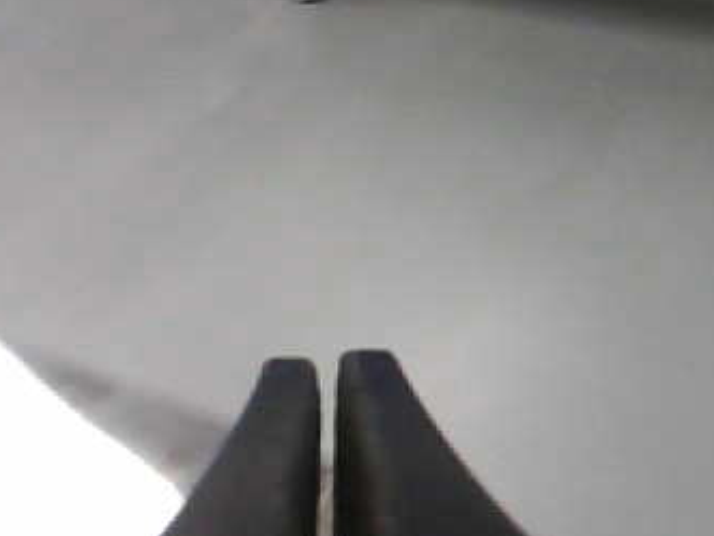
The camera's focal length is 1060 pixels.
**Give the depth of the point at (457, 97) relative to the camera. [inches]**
The distance between the lens and the point at (457, 97) is 84.0 inches.

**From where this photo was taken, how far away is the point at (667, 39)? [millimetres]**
The range from the camera to the point at (667, 39) is 2277 millimetres.

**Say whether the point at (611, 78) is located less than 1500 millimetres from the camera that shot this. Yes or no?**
no

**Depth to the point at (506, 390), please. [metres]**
The depth of the point at (506, 390) is 1.500 metres.

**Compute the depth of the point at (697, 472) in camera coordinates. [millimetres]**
From the viewpoint of this photo, the point at (697, 472) is 1378 millimetres away.

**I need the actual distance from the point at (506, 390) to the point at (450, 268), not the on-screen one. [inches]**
The distance separating the point at (506, 390) and the point at (450, 268) is roughly 11.0 inches.

